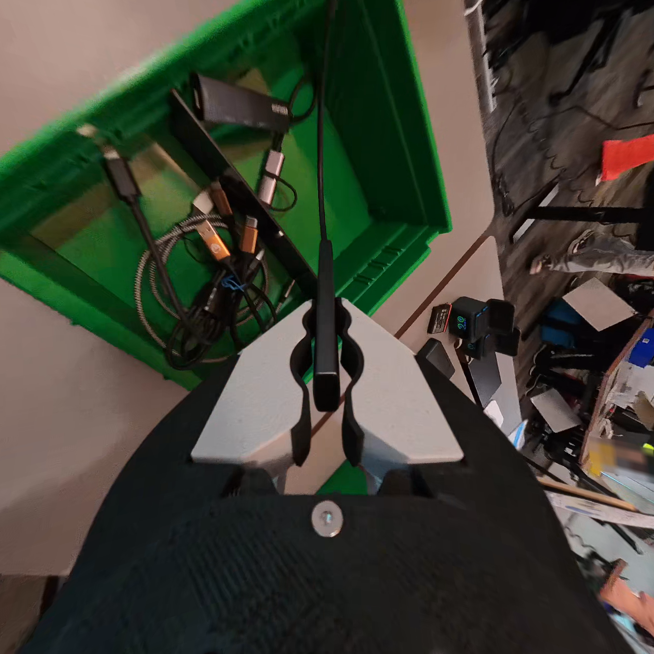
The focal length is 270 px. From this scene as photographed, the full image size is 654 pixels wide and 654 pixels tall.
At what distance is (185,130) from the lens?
185mm

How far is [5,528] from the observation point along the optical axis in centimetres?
24.9

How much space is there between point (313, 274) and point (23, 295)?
0.216 metres

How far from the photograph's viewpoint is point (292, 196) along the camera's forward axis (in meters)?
0.284

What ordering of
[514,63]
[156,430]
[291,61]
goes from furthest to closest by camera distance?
[514,63], [291,61], [156,430]

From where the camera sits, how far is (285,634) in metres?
0.038

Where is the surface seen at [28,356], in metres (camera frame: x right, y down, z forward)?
(-0.234, 0.023, 0.216)

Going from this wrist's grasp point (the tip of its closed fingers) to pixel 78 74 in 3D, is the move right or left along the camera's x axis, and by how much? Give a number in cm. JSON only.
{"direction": "left", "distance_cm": 16.3}

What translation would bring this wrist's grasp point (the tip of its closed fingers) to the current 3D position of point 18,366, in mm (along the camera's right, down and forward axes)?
(-241, 45, 62)

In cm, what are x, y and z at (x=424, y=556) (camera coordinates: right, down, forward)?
(1.6, 3.8, 4.5)

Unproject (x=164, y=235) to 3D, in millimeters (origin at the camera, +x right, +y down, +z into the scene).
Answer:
(-132, -74, 223)

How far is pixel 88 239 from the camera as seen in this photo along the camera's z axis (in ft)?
0.684

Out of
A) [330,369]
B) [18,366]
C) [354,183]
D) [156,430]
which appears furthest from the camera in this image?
[354,183]

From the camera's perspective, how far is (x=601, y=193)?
248.5cm

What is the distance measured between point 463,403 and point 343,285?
230 millimetres

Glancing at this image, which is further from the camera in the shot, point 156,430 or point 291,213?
point 291,213

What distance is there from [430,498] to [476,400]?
0.848m

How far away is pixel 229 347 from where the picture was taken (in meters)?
0.297

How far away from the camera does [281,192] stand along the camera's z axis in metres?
0.276

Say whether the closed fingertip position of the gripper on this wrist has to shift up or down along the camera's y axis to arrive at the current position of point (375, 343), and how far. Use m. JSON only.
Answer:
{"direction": "down", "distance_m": 0.020}

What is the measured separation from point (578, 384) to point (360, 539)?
13.804ft

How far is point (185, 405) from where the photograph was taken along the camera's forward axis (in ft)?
0.248

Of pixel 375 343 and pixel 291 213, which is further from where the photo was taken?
pixel 291 213

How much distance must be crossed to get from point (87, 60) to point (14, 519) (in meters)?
0.380

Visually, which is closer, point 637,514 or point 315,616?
point 315,616

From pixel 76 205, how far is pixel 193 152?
3.61 inches

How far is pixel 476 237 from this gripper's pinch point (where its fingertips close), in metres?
0.446
